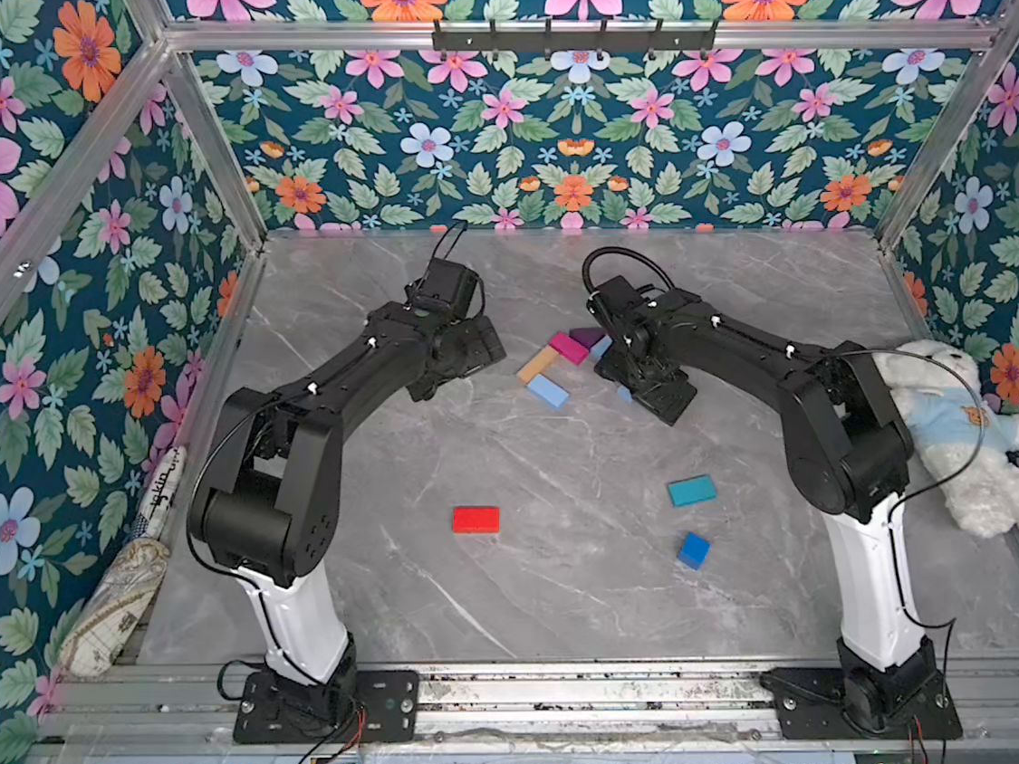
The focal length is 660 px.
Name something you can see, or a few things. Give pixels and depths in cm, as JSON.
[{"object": "natural wood block", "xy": [548, 357], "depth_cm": 104.6}, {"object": "black hook rail", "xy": [491, 39], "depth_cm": 93.1}, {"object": "aluminium front rail", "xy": [85, 701], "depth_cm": 77.3}, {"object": "blue square block", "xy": [694, 549], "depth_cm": 86.0}, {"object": "teal rectangular block", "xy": [695, 490], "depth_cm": 91.9}, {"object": "red rectangular block", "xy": [464, 520], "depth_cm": 90.3}]
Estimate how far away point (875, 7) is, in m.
0.94
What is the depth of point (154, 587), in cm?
83.2
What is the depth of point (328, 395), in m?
0.54
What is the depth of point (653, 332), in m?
0.74
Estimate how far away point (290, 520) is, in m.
0.49
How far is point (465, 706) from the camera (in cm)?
76.7
